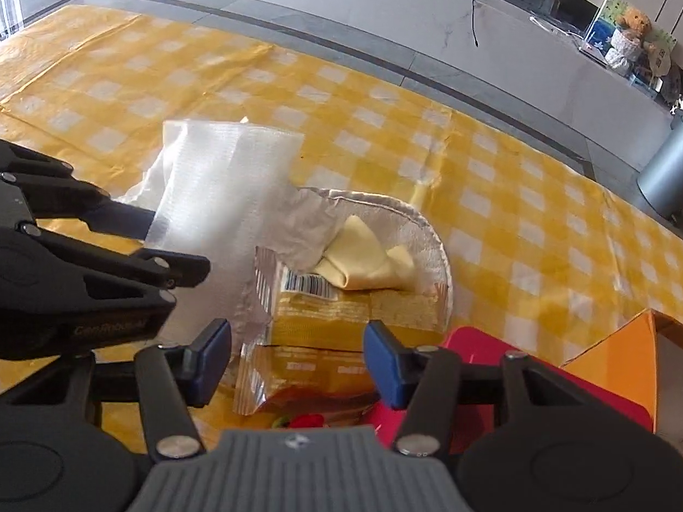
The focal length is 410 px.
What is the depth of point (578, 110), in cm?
130.9
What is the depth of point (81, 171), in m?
0.304
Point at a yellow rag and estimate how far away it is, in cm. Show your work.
Location: (355, 261)
Edges: (331, 241), (407, 290)
Size in pixels = √((407 − 331)² + (290 − 241)²) = 90 px
Real size ≈ 5.6 cm
Depth = focal length × real size ÷ size in pixels = 410 × 5.6 ÷ 90 = 25.5 cm
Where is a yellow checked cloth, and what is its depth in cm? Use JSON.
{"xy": [555, 261], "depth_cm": 32.3}
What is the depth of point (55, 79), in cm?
38.2
